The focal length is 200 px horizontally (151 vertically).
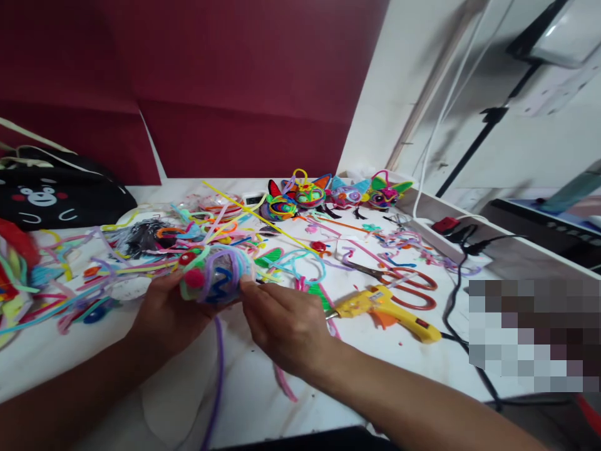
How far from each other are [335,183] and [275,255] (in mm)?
364

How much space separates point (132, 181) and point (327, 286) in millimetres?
598

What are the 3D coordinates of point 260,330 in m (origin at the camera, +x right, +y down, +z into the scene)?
(-0.037, 0.124, 0.170)

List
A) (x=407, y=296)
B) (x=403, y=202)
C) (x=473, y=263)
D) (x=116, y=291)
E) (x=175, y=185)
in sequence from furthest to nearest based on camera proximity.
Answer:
(x=403, y=202), (x=175, y=185), (x=473, y=263), (x=407, y=296), (x=116, y=291)

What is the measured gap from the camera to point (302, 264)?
15.20 inches

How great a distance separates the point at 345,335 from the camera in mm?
279

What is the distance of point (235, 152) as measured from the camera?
0.592 meters

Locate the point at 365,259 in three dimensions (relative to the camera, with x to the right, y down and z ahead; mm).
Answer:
(128, 91, 406)

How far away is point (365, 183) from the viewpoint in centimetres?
58.2

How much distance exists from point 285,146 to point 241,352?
2.129 feet

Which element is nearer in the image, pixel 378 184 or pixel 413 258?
pixel 413 258

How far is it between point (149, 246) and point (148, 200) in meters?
0.290

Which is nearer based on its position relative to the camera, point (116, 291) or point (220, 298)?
point (220, 298)

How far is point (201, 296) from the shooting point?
0.184m

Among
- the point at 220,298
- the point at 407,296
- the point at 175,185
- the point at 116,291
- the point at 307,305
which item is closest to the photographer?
the point at 307,305

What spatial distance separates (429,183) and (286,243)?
0.654 m

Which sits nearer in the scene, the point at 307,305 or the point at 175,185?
the point at 307,305

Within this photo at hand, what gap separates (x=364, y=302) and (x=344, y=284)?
60 mm

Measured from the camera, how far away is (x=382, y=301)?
304 millimetres

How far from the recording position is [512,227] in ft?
3.122

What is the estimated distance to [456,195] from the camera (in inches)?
32.52

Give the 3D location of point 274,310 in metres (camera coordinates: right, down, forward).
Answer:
(-0.023, 0.095, 0.162)

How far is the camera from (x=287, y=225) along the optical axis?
1.676 feet
